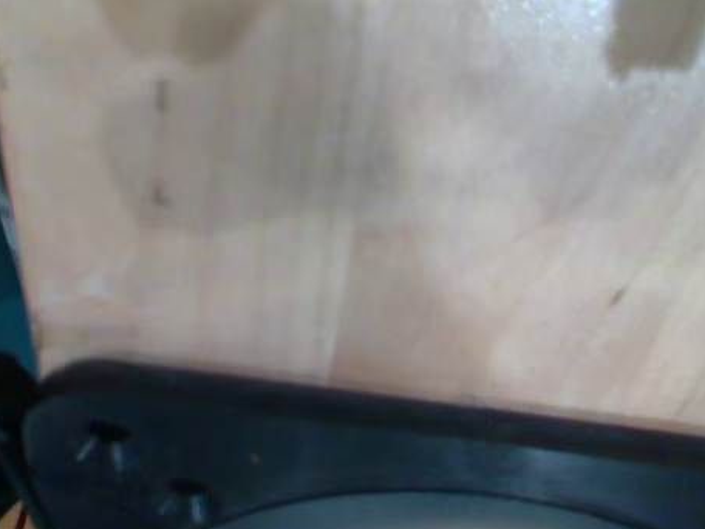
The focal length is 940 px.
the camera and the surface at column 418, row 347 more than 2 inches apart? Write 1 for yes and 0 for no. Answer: 1
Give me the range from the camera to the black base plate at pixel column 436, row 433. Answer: 5.0 inches
